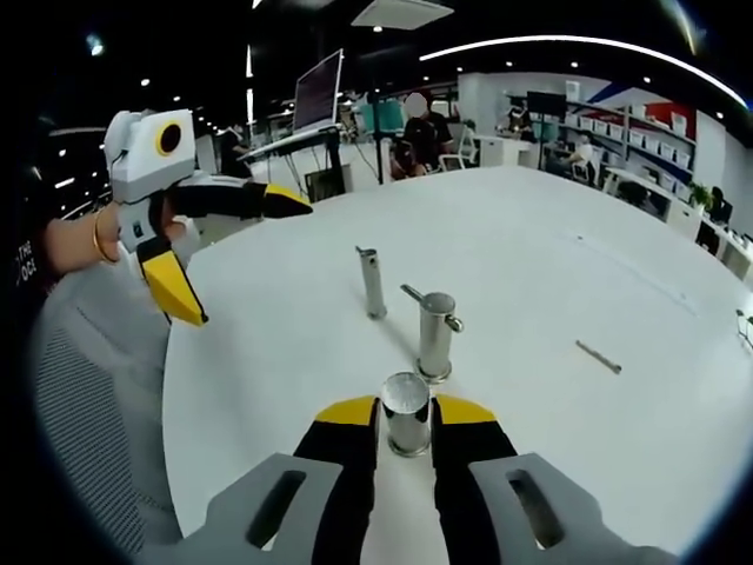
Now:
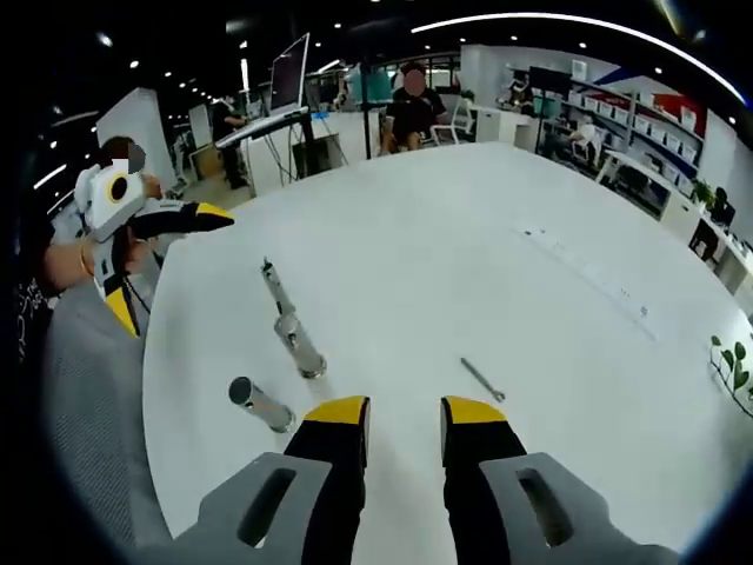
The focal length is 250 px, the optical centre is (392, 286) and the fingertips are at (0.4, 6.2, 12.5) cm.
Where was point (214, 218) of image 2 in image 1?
[287, 201]
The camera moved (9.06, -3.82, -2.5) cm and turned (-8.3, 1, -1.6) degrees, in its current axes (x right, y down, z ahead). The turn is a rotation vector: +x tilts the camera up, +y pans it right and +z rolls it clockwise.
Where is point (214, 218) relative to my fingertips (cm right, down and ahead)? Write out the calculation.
Same point in image 1: (287, 201)
Lens distortion: too large to triangulate
Depth ≈ 20.8 cm
Right of the camera ≈ -18.9 cm
Down from the camera ≈ -7.3 cm
From the fingertips = (right, down, depth) - fingertips = (-18.9, -7.3, 20.8) - (0.4, 6.2, 12.5) = (-19.3, -13.5, 8.3) cm
Between the fingers? no
